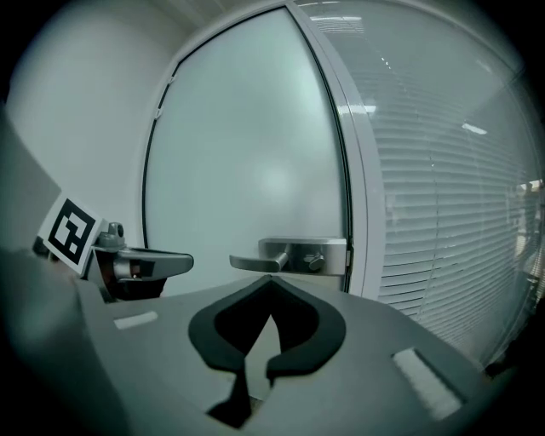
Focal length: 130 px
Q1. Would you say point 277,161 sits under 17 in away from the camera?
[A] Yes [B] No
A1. [A] Yes

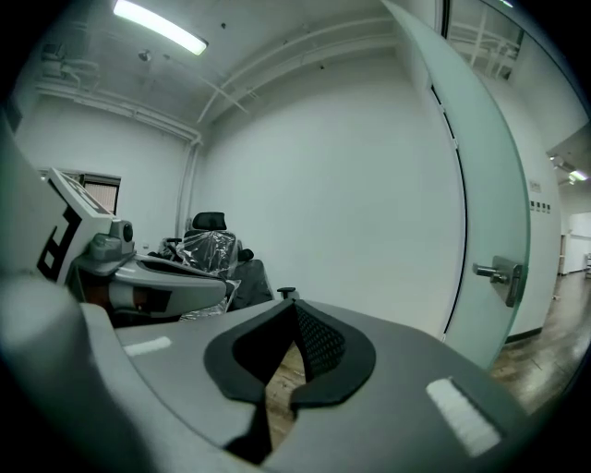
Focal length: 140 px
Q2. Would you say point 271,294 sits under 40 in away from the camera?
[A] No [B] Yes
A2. [A] No

